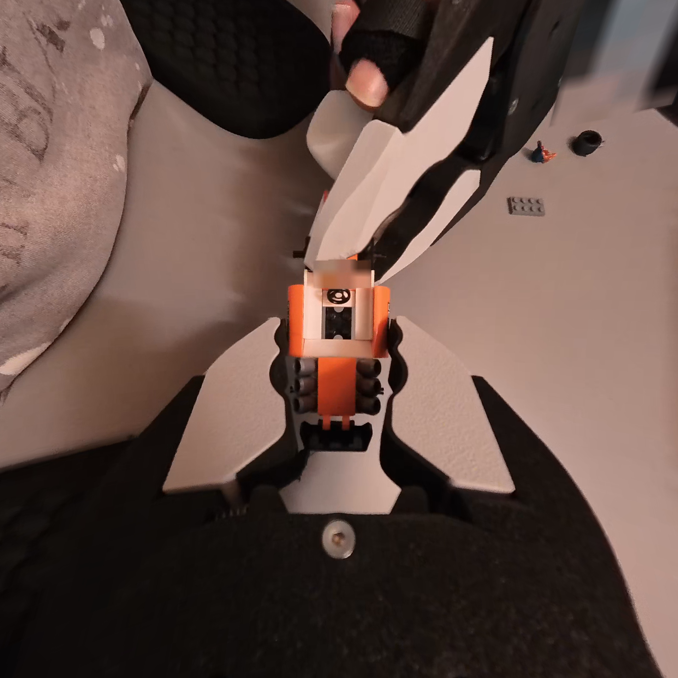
The z-distance from the camera to the spot at (71, 88) is 0.156 meters.
The vector from the spot at (113, 144) to the spot at (588, 479) has a length of 0.408 meters.
Between the spot at (336, 385) and the spot at (30, 166), the greater distance from the camera belongs to the spot at (30, 166).
The spot at (423, 29) is at a depth of 0.089 meters.
From the viewpoint of this photo, the spot at (588, 479) is 0.215 meters away.
Straight-line distance, the spot at (71, 88) to the spot at (30, 166): 0.054 meters.
